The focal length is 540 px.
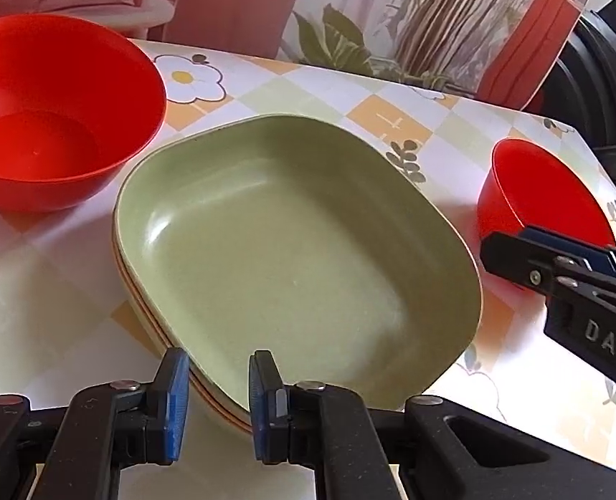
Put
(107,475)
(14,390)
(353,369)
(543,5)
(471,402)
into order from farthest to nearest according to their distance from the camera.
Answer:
(543,5)
(471,402)
(353,369)
(14,390)
(107,475)

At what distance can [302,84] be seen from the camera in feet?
1.252

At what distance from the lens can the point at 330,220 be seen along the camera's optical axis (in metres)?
0.269

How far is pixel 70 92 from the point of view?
257 mm

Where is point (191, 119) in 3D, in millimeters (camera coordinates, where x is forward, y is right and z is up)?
(308, -68, 78)

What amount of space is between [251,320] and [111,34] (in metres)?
0.163

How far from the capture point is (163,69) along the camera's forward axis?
1.086 feet

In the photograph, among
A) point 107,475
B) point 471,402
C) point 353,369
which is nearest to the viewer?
point 107,475

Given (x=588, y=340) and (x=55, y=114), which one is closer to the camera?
(x=588, y=340)

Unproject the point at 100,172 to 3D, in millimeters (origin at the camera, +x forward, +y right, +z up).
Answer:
(196, -80, 30)

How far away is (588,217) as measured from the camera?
36.4 cm

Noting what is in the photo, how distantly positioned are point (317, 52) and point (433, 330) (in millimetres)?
389

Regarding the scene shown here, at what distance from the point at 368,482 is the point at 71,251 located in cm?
19.8

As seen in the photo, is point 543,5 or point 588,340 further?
point 543,5

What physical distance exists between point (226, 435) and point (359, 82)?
307mm

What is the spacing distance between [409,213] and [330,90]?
6.84 inches

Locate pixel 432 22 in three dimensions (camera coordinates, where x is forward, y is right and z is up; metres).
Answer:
(0.560, 0.148, 0.253)

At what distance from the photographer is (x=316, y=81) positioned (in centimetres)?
39.3

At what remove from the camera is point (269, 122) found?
0.258 m

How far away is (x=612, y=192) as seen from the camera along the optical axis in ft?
1.671

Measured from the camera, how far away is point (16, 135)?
0.244 metres

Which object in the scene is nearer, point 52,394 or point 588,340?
point 588,340
